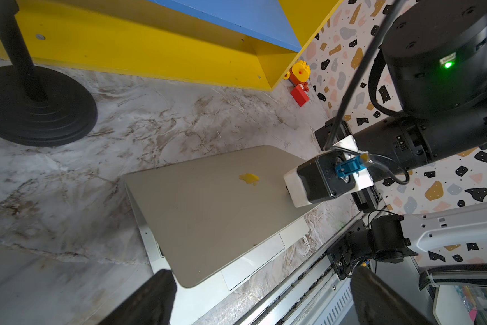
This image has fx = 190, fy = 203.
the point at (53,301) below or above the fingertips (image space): below
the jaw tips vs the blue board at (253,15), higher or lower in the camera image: lower
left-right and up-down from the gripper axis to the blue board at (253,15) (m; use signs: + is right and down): (-0.020, -0.176)
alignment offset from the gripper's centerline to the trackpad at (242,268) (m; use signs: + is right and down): (-0.036, 0.194)
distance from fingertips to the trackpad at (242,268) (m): 0.249
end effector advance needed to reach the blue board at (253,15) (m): 0.404
